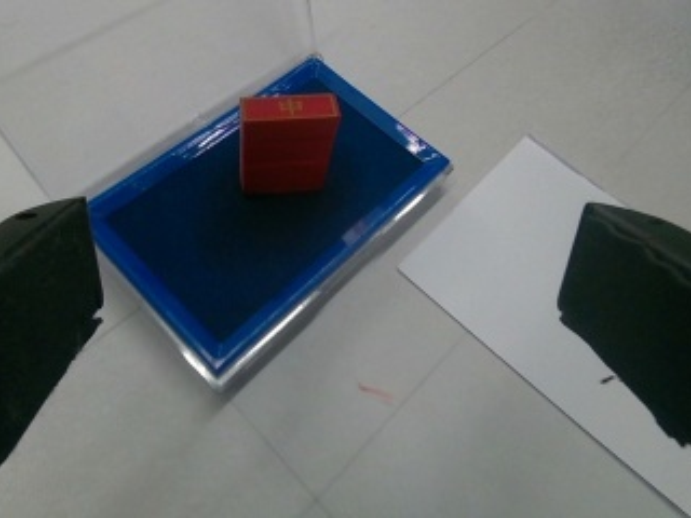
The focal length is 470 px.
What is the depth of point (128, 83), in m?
0.226
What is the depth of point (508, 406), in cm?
17.3
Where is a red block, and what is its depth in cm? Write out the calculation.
Position in the image: (290, 141)
Edges: (240, 143), (333, 143)
Span in the image = 333 - 240 = 93 px
Physical span ~ 3.2 cm
Distance from the camera = focal length * physical span / span in the image = 470 * 3.2 / 93 = 16.2 cm
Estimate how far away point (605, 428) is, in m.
0.172
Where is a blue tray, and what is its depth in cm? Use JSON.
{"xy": [197, 253], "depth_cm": 17.3}
